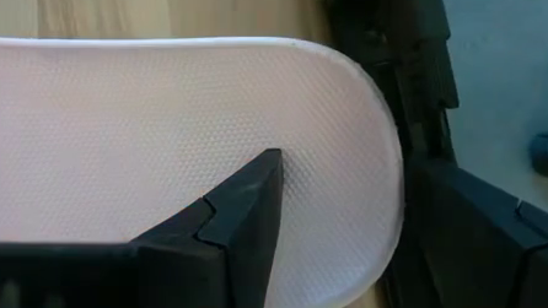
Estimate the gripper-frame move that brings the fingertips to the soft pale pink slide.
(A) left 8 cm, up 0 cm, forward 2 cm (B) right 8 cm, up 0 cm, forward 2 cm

A

